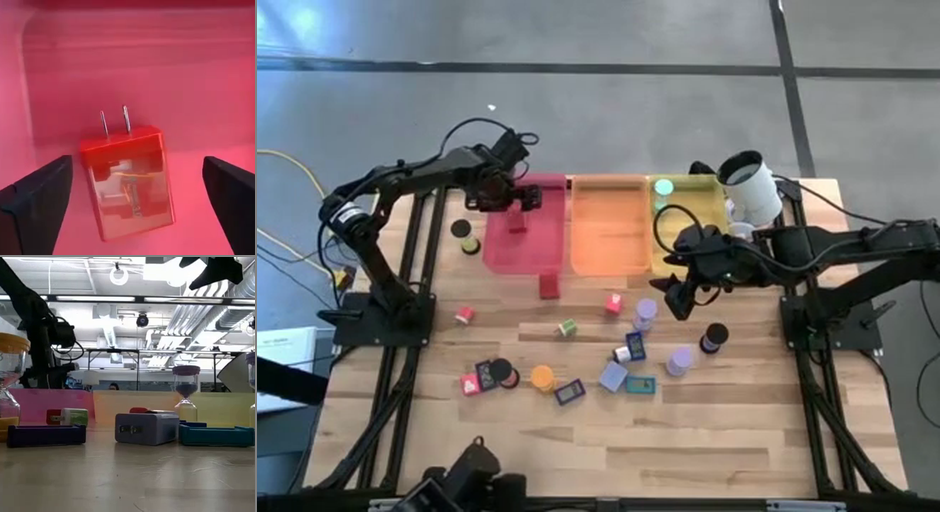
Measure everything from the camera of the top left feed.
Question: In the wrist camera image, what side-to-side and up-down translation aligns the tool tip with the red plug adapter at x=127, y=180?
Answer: left: 0.004m, down: 0.013m

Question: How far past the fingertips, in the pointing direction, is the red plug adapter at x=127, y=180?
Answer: 0.011m

